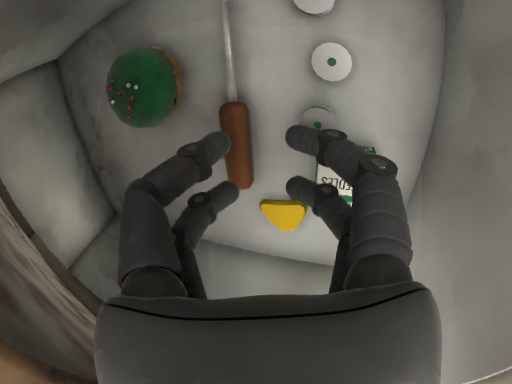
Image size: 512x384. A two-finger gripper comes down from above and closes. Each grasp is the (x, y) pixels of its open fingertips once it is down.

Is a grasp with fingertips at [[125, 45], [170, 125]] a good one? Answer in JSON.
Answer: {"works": true}

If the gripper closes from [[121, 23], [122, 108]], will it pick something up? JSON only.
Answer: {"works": false, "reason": "slips"}

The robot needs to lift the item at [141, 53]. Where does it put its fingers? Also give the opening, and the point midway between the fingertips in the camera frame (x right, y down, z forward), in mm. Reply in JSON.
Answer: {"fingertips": [[135, 39], [160, 131]], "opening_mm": 90, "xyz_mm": [-94, -92, 150]}

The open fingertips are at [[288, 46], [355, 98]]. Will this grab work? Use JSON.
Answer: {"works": true}

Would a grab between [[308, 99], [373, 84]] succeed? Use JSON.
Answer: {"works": false, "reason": "slips"}

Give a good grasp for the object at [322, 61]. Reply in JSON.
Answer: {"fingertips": [[298, 71], [364, 53]]}

